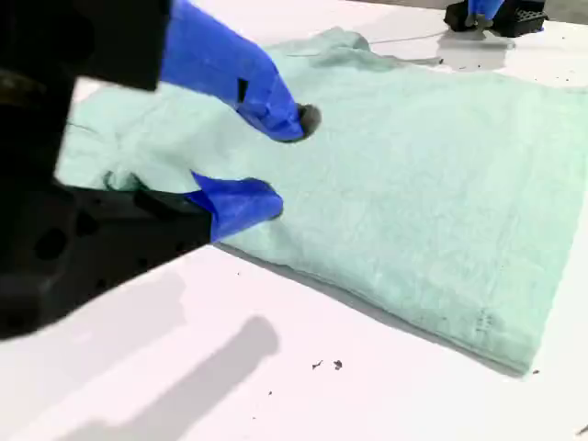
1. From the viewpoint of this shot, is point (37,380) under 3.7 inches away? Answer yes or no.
No.
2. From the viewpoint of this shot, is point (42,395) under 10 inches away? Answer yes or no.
Yes.
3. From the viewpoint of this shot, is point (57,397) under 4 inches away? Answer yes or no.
No.
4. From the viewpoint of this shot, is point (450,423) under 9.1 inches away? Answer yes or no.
Yes.
